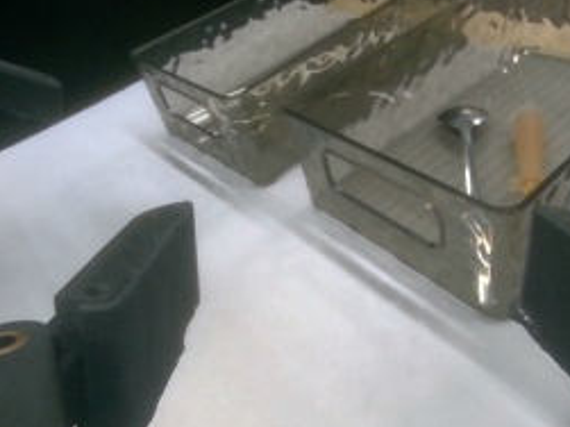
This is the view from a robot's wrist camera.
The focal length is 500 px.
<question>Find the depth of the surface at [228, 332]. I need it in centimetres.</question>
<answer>27.4 cm.</answer>
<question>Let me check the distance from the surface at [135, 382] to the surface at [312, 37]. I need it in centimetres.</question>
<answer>50.6 cm.</answer>
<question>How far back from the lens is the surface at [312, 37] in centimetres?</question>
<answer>52.5 cm.</answer>
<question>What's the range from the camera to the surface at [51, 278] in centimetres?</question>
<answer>34.4 cm.</answer>
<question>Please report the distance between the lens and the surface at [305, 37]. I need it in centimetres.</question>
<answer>51.9 cm.</answer>
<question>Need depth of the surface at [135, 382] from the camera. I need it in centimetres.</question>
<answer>6.8 cm.</answer>
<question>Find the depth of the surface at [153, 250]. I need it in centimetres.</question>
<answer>7.7 cm.</answer>
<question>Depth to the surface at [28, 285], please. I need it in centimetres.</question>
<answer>34.4 cm.</answer>
